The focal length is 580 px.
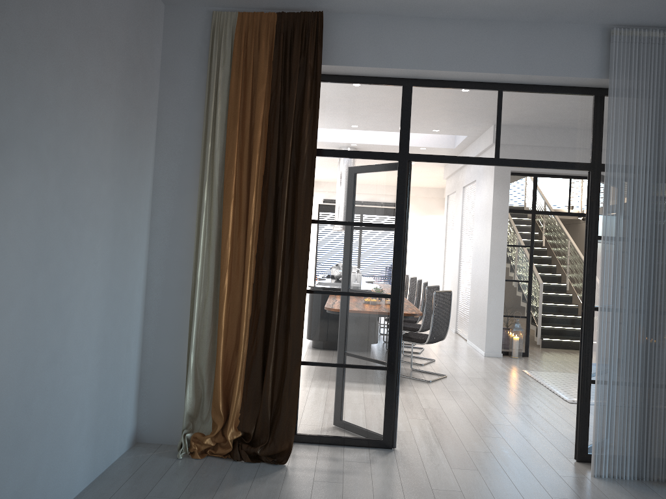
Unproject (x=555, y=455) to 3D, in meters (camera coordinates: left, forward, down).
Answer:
(-1.63, 4.23, 1.62)

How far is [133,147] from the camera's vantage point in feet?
12.0

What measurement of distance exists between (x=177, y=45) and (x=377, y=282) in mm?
2212

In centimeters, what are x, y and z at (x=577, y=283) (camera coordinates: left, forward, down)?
(-443, 1042, 89)

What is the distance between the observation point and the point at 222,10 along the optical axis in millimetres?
4068

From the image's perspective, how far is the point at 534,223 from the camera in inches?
335

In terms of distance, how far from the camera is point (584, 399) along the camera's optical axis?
413 centimetres

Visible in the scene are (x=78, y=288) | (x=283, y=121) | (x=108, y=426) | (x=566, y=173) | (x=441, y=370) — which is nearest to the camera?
(x=78, y=288)

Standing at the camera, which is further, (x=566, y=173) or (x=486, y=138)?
(x=566, y=173)

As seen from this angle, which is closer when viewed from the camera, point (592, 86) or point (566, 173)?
point (592, 86)

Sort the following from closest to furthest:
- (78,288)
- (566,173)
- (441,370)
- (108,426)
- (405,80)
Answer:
1. (78,288)
2. (108,426)
3. (405,80)
4. (441,370)
5. (566,173)

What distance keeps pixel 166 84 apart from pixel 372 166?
1576mm

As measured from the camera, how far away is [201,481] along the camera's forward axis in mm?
3419

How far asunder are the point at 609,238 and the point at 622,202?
26cm

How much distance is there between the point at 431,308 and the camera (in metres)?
7.56

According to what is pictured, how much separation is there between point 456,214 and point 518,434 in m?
6.80

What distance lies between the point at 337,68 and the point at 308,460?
271cm

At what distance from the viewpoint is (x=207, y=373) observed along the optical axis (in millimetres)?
3927

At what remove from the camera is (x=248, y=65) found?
3997 millimetres

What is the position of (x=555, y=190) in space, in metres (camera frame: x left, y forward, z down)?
(-3.29, 8.52, -0.66)

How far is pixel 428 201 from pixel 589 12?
12983mm

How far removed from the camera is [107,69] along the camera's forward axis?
3217mm
